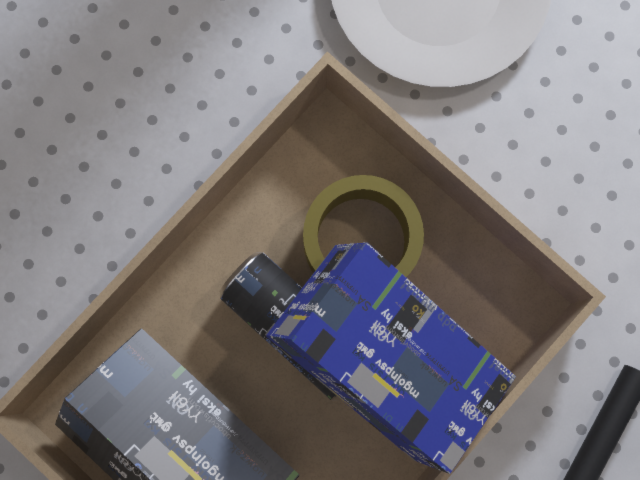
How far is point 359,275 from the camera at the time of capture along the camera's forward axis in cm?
76.2

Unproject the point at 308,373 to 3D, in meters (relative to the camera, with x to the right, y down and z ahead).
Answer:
(-0.009, 0.109, 0.838)

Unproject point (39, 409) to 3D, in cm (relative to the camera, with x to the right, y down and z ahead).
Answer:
(-23.9, 14.4, 87.3)

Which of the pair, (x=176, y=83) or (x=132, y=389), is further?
(x=176, y=83)

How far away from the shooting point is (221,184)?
84.8cm

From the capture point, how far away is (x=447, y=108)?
2.996ft

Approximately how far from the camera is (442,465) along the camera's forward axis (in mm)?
782

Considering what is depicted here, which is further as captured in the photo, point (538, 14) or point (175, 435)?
point (538, 14)

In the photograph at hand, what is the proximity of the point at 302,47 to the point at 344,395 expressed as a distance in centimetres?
32.1

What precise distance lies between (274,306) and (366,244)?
111mm

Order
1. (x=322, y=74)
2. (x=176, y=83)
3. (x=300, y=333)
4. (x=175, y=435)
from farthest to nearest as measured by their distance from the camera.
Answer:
(x=176, y=83)
(x=322, y=74)
(x=175, y=435)
(x=300, y=333)

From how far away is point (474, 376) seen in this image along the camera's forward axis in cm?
79.4

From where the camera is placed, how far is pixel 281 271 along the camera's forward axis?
2.798 ft

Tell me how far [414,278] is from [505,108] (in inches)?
6.84

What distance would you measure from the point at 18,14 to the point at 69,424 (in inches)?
14.71

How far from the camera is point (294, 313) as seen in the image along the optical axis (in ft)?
2.56

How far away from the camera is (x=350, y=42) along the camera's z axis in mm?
920

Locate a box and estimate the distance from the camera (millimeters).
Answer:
(392, 355), 770 millimeters
